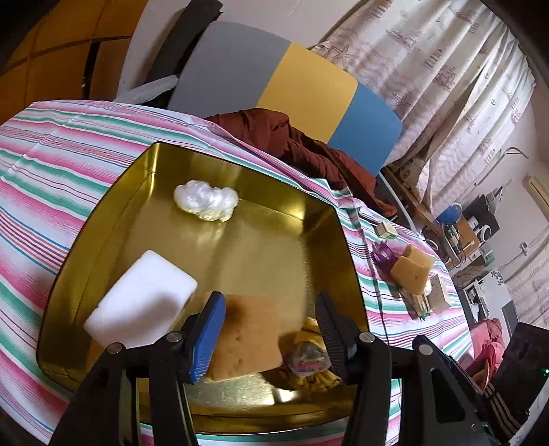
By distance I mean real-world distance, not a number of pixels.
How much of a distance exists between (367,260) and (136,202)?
38.5cm

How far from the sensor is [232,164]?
0.858ft

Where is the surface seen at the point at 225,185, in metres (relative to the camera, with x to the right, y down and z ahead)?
(-0.062, -0.075, 0.283)

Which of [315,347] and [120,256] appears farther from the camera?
[120,256]

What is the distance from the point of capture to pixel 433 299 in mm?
427

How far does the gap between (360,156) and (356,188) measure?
0.51 metres

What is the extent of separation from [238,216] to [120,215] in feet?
0.50

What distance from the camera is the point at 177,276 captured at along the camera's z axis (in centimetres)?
16.6

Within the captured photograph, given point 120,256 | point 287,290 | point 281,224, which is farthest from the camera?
point 281,224

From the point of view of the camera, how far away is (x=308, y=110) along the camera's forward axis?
81.0 centimetres

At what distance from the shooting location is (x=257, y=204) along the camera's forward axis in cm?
31.0

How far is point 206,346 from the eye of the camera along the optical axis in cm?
8.2

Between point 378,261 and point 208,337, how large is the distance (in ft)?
1.27

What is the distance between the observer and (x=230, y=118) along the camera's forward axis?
48.5 cm

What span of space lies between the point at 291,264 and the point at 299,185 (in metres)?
0.21

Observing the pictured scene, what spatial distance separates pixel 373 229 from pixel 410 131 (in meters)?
1.01

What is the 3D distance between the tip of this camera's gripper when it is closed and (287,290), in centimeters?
12.1

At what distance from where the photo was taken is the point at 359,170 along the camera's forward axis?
62.9cm

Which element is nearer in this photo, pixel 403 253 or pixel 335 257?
pixel 335 257

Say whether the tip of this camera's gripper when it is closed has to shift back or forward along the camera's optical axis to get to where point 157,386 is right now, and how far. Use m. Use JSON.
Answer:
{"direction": "back", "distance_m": 0.082}

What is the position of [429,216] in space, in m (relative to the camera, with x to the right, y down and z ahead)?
(1.081, -0.156, 1.122)

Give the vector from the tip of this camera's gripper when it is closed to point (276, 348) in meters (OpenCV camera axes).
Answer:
(0.005, 0.050, 0.019)

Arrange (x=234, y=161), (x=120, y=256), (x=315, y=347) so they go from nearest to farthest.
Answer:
(x=315, y=347)
(x=120, y=256)
(x=234, y=161)

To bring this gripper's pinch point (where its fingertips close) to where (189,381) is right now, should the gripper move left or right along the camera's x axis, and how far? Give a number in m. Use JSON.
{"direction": "left", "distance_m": 0.029}

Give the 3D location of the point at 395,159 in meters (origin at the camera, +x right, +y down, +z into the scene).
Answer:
(0.839, -0.539, 1.153)

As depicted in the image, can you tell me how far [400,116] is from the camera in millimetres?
933

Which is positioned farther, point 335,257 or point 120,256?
point 335,257
